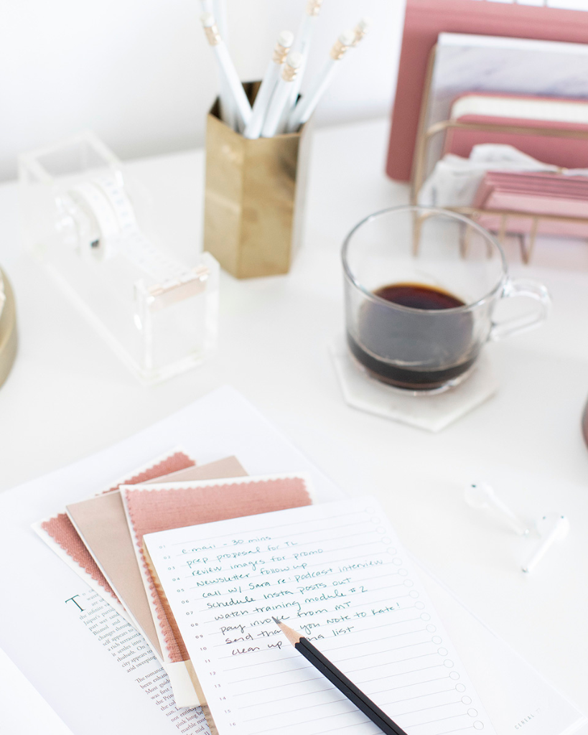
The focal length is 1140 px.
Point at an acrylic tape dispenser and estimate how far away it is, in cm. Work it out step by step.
Location: (118, 258)
Edge pixels: (39, 150), (195, 364)
Size in pixels = sqrt((195 - 39)^2 + (364 - 150)^2) = 265 px
True size: about 15.2 cm
Distance from the camera = focal length * true size / size in pixels = 1140 * 15.2 / 265 = 65.4 cm
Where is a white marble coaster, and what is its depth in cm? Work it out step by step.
Location: (408, 402)
Edge pixels: (339, 383), (492, 395)
Size in pixels = sqrt((492 - 339)^2 + (395 - 383)^2) = 153 px
True size: about 8.6 cm
Distance from the camera = focal length * true size / size in pixels = 1140 * 8.6 / 153 = 64.1 cm
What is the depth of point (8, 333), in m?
0.620
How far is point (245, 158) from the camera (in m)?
0.645
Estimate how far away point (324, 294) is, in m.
0.700
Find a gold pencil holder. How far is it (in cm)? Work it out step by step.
Location: (253, 196)
Edge pixels: (250, 83), (255, 275)
Size in pixels = sqrt((255 - 250)^2 + (275 - 83)^2) = 192 px
True size: about 11.3 cm
Distance from the camera = focal length * true size / size in pixels = 1140 * 11.3 / 192 = 67.1 cm
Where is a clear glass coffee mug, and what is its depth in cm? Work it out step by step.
Location: (427, 296)
Edge pixels: (343, 269), (537, 324)
Size in pixels = sqrt((537 - 343)^2 + (324 - 269)^2) = 202 px
True size: about 11.4 cm
Distance from the camera = focal length * true size / size in pixels = 1140 * 11.4 / 202 = 64.3 cm
